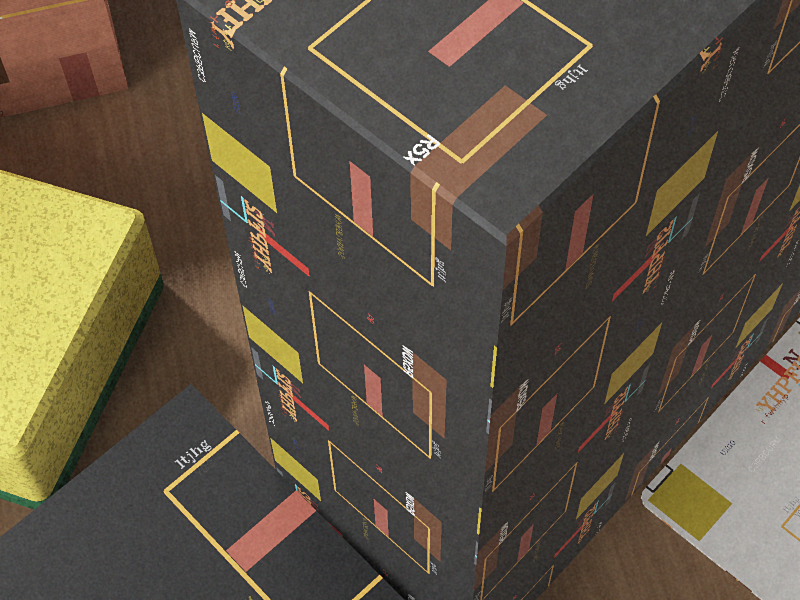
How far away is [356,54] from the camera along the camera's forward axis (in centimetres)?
19.7

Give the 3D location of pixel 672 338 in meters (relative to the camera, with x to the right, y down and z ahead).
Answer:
(0.054, 0.008, 0.292)

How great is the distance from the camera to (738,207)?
10.45 inches

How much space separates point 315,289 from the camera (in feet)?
0.798

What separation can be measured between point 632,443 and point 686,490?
0.166ft

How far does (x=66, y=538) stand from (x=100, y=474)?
17 millimetres

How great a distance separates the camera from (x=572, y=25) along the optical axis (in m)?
0.199

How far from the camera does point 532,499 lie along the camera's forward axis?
285 mm

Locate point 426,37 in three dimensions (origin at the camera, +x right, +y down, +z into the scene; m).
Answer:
(0.004, -0.035, 0.198)

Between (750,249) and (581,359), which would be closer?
(581,359)

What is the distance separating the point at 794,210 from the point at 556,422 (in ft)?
0.267

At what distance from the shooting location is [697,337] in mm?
310

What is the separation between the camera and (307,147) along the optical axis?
0.678 feet

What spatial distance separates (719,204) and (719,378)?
11.8cm

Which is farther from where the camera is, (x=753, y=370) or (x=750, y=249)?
(x=753, y=370)

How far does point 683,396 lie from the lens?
1.118 ft

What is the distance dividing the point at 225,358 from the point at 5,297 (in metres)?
0.061

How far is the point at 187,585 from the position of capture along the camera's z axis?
333 mm

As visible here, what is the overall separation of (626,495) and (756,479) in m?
0.035

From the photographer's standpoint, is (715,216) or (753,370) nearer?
(715,216)

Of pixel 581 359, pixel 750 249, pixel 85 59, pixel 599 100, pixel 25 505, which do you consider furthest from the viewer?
pixel 85 59

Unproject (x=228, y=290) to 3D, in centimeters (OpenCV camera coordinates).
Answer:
(-4.7, -0.3, 40.3)

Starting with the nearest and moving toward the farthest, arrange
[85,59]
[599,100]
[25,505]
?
[599,100], [25,505], [85,59]
